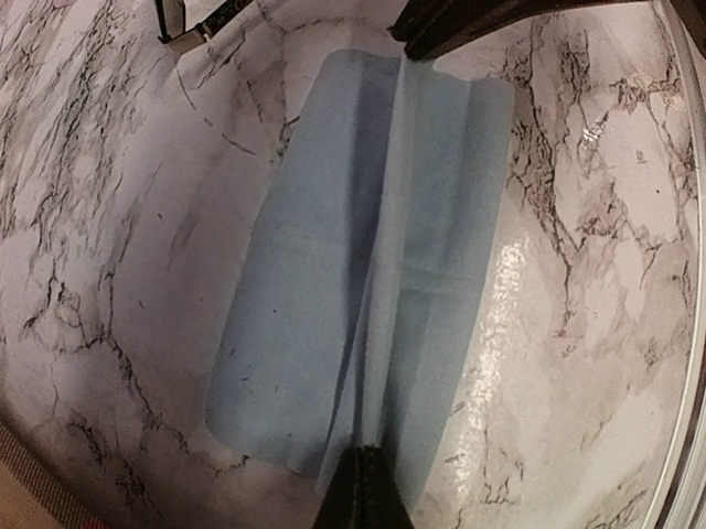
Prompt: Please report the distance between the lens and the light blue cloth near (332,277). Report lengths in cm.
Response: About 10.4 centimetres

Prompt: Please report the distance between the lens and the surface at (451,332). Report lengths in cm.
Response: About 10.3 centimetres

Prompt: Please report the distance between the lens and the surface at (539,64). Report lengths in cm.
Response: About 11.5 centimetres

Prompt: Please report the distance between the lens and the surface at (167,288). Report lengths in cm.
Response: About 10.4 centimetres

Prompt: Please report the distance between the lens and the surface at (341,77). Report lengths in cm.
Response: About 11.3 centimetres

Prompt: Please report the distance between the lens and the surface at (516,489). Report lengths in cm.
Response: About 9.8 centimetres

